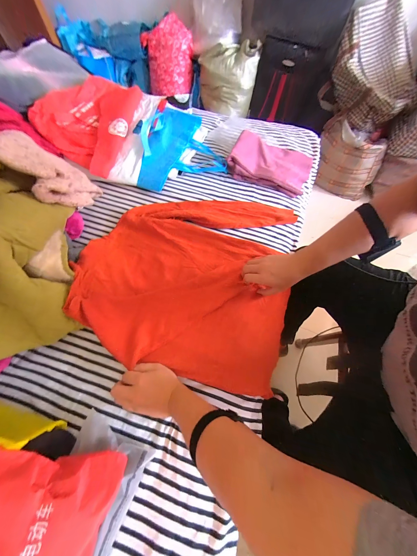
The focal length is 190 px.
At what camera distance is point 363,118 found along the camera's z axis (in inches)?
41.99

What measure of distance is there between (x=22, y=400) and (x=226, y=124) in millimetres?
1093

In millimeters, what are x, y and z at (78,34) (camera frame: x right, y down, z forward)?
(-904, -1688, 1318)

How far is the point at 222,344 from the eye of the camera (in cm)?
44.8

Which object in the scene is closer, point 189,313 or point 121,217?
point 189,313

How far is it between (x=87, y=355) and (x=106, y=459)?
211mm

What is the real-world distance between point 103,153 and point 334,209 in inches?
56.01

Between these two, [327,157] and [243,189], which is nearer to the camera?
[243,189]

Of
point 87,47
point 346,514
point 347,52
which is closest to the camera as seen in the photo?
point 346,514

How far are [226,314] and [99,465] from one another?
1.146ft

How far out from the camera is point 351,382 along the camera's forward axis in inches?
16.83

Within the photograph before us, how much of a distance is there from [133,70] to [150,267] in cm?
172.5

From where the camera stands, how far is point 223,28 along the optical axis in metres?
1.113

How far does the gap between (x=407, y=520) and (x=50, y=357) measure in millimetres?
590

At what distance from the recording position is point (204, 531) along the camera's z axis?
0.322 metres

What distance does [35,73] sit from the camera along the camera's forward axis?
659 millimetres

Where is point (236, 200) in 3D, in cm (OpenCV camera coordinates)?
(9.4, -26.4, 64.3)

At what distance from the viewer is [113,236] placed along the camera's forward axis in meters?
0.552

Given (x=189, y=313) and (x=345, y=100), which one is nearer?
(x=189, y=313)

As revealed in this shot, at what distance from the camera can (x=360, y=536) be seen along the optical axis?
130 millimetres

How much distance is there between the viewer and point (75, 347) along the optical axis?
0.451 metres

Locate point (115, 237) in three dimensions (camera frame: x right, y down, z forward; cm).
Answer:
(-27.0, -11.9, 55.2)

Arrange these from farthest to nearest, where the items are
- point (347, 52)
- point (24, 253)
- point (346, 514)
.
point (347, 52) → point (24, 253) → point (346, 514)
